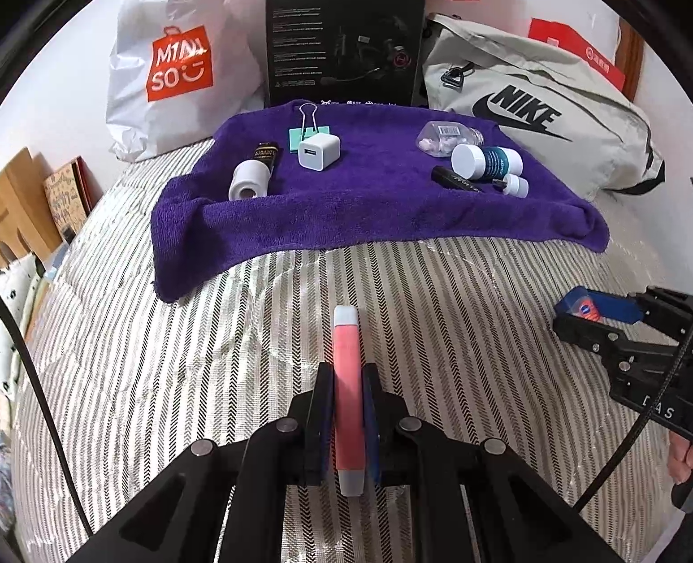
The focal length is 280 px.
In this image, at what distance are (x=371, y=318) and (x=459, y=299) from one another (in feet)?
0.18

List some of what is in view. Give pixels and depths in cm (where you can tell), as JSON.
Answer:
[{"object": "black box", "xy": [345, 43]}, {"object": "striped bedcover", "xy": [439, 304], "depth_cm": 15.1}, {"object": "white Miniso bag", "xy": [175, 75]}, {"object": "pink stick", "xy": [348, 344], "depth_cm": 11.7}, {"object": "black cable", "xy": [37, 387]}, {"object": "grey Nike bag", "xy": [543, 120], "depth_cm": 24.0}]

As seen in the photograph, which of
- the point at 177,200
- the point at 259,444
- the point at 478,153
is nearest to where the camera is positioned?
the point at 259,444

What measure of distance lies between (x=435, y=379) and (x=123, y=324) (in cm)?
18.7

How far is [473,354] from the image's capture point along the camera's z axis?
130 millimetres

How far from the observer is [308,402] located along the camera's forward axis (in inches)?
3.54

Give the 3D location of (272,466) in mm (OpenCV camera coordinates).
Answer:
(-19, 47, 57)

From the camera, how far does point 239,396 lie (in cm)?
11.4

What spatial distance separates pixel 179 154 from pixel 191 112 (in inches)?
2.34

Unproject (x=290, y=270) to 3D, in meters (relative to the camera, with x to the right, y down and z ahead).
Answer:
(-0.033, -0.007, 0.162)

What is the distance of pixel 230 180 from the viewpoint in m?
0.20

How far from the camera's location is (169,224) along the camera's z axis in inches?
4.94

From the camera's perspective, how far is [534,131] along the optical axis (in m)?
0.26

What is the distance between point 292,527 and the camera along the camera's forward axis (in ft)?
0.25

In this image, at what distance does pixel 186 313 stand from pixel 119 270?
0.302ft

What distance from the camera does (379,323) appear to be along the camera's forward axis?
5.58 inches

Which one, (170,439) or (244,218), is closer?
(170,439)

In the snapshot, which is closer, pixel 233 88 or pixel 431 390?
pixel 431 390
